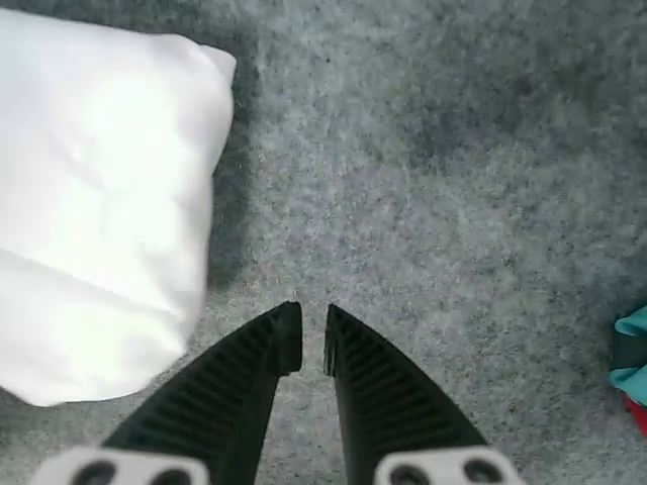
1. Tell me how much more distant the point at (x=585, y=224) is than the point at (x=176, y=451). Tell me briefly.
About 10.5 centimeters further away.
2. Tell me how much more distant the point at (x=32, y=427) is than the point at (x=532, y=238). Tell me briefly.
About 4.8 centimeters further away.
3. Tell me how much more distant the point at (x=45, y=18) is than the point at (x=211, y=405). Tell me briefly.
About 6.2 centimeters further away.
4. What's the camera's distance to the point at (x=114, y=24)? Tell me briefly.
Approximately 15.7 centimeters.
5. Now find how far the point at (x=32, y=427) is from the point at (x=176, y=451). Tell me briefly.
Straight line: 21.1 centimeters.
